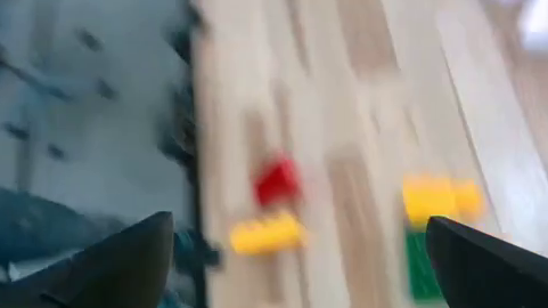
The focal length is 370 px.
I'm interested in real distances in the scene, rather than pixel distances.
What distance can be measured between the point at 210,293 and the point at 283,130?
18.8 cm

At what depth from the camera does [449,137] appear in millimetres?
341

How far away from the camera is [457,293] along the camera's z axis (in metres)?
0.092

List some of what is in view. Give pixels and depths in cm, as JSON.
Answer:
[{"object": "red brick", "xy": [276, 178], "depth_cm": 37.3}]

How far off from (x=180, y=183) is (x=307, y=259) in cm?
17.6

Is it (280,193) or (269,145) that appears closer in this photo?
(280,193)

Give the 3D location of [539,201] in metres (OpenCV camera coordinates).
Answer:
(0.215, 0.038, 0.300)

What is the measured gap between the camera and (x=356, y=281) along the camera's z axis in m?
0.331

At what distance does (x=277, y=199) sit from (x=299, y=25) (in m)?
0.209

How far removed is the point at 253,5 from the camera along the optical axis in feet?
1.566

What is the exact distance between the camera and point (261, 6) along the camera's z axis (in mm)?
472

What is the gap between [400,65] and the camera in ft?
1.248

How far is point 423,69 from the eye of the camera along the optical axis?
0.371 metres

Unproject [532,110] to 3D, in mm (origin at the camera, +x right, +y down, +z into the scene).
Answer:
(223, -38, 323)

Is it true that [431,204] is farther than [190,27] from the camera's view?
No

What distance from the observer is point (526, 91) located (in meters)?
0.330

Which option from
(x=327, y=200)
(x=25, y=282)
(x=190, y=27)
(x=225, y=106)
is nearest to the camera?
(x=25, y=282)

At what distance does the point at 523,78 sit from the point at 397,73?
0.109 m
